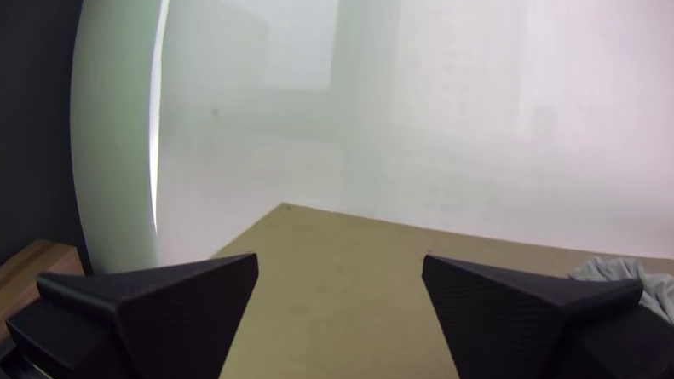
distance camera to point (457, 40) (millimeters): 480
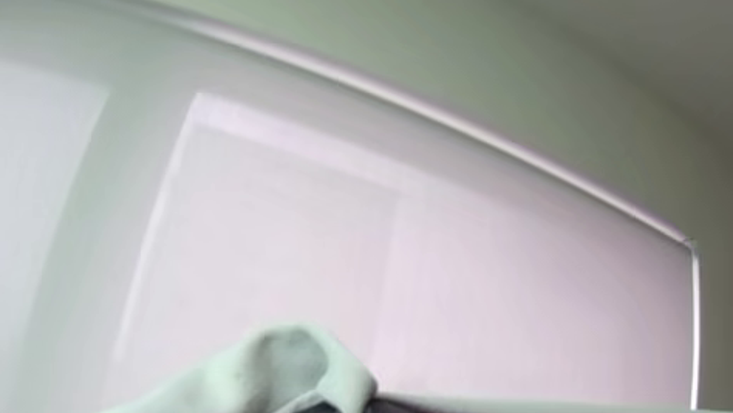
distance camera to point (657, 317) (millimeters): 958
